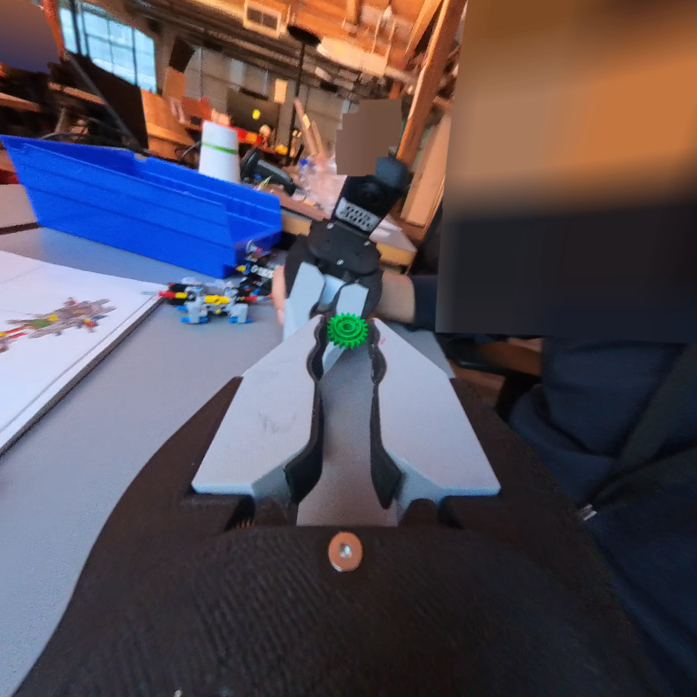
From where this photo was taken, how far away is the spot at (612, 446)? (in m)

0.240 m from the camera.

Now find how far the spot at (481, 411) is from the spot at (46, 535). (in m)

Close to 0.197 m.

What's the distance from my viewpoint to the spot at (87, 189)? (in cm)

36.8 cm from the camera.

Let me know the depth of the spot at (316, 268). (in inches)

Somewhere near 10.4 in.

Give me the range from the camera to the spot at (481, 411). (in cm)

It's about 8.3 cm away.

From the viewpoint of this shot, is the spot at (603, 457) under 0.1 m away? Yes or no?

no

